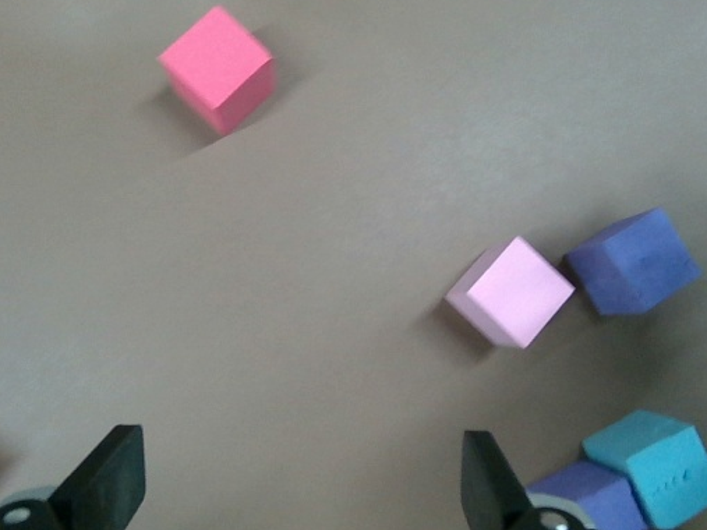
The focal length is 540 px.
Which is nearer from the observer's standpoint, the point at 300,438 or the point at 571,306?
the point at 300,438

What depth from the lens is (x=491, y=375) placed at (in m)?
0.46

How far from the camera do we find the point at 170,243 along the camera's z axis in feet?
1.44

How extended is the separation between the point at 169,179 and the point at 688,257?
41.9 cm

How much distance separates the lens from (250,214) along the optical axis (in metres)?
0.45

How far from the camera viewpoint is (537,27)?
0.49m

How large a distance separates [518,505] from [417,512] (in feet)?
1.18

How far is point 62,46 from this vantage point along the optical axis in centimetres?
44.5

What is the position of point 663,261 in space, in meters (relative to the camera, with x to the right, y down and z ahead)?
(0.239, -0.003, 0.423)

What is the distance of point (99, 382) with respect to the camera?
0.42 metres

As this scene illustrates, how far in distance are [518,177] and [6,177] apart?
0.43 meters

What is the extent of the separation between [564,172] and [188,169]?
1.074 feet

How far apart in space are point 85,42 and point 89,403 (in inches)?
11.87

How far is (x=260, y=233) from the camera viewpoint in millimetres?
449

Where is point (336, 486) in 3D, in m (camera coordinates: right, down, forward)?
(-0.014, 0.177, 0.437)

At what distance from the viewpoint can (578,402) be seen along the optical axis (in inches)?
18.32

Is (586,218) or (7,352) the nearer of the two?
(7,352)

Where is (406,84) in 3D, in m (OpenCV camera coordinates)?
(0.047, -0.160, 0.476)

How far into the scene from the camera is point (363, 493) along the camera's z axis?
1.439ft

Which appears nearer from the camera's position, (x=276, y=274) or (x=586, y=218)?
(x=276, y=274)

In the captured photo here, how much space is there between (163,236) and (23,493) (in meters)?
0.22
